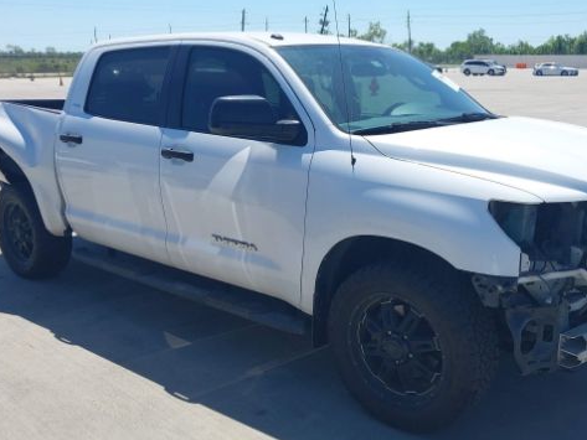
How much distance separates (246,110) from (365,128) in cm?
65

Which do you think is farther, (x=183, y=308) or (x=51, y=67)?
(x=51, y=67)

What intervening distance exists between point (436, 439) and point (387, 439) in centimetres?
25

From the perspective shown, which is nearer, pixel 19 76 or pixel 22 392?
pixel 22 392

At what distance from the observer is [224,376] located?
445cm

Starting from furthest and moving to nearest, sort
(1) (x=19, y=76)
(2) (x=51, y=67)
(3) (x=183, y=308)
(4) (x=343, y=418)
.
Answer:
(2) (x=51, y=67)
(1) (x=19, y=76)
(3) (x=183, y=308)
(4) (x=343, y=418)

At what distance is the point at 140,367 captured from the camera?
459 centimetres

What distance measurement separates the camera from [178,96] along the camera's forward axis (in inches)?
187

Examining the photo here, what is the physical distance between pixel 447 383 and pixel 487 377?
0.62 feet

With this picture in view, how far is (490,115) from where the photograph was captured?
4.74m

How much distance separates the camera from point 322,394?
4.18 meters

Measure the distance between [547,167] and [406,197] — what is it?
667mm

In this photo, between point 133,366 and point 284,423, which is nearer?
point 284,423

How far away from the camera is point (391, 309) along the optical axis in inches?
145

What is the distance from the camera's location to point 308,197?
3.88 metres

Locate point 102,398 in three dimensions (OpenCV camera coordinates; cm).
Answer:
(-108, 102, 419)

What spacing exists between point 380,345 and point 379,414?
0.38 metres

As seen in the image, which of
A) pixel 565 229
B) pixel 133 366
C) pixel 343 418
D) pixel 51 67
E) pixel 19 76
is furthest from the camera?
pixel 51 67

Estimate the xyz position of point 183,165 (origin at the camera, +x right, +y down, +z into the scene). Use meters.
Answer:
(-0.67, -0.33, 4.53)

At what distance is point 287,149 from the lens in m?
4.01

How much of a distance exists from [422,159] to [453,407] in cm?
121

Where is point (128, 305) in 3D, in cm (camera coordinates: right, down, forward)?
(-128, 66, 572)

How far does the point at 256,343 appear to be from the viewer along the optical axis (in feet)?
16.2
